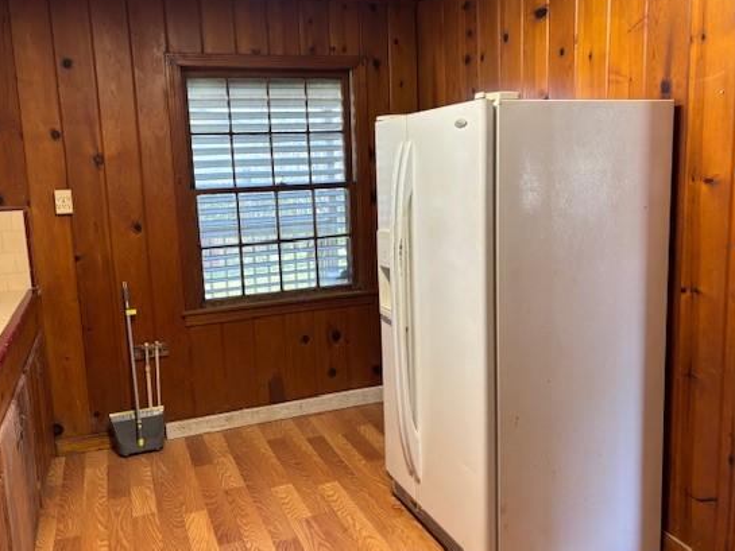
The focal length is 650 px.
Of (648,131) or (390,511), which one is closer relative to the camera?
(648,131)

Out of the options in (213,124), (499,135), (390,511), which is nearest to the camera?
(499,135)

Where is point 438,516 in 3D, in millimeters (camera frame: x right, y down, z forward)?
(261, 883, 2423)

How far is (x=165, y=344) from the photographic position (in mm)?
3478

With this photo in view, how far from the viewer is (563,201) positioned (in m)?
2.06

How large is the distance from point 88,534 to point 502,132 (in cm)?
222

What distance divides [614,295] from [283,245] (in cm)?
200

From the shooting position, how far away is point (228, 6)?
333 centimetres

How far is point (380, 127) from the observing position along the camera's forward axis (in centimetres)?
254

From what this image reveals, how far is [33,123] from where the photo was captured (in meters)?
3.10

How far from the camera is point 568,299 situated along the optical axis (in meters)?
2.11

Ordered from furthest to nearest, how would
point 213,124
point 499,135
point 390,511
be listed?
point 213,124 > point 390,511 > point 499,135

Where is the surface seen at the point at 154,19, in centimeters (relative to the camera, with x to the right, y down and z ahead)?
(-106, -127, 321)

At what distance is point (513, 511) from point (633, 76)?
1542 millimetres

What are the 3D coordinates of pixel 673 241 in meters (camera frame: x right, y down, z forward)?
(1.03, -0.11, 2.22)

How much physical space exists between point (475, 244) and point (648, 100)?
0.76 meters

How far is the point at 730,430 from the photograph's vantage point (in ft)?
6.85

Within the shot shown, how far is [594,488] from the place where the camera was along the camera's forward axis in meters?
2.24

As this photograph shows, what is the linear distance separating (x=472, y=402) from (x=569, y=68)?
4.58 feet

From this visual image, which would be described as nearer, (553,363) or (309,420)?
(553,363)

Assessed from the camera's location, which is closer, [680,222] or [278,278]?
[680,222]

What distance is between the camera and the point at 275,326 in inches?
145

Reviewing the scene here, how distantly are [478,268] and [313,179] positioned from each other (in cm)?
185
